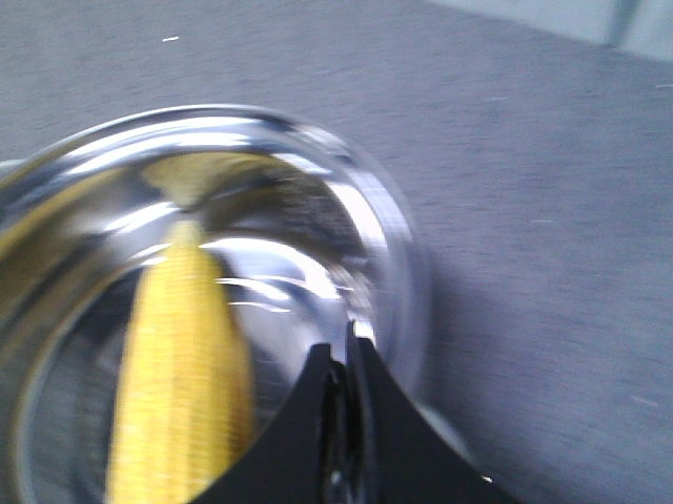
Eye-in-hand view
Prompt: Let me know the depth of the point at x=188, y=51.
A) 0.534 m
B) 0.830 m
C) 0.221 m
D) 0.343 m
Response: A

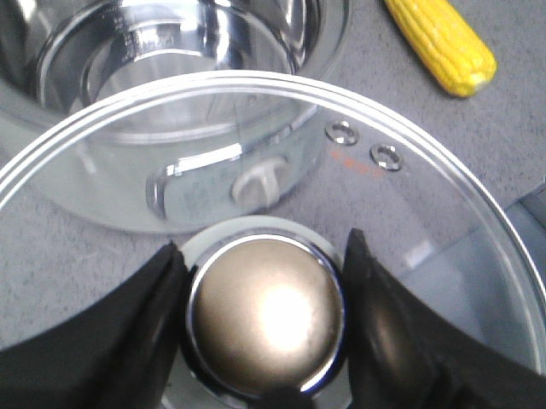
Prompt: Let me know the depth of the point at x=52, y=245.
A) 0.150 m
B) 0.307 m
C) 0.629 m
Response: B

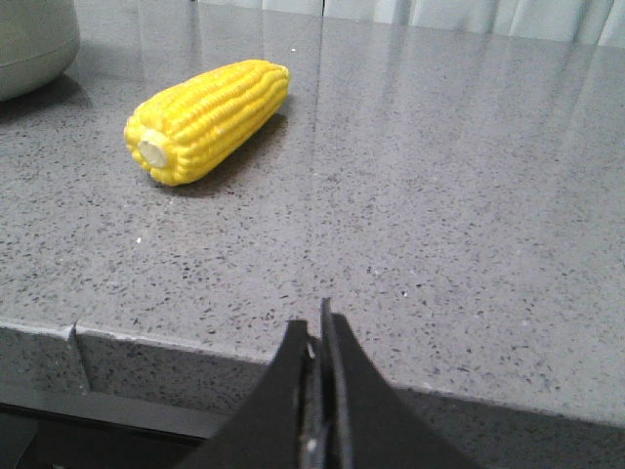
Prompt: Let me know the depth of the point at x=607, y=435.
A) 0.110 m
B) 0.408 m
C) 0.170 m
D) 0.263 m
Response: C

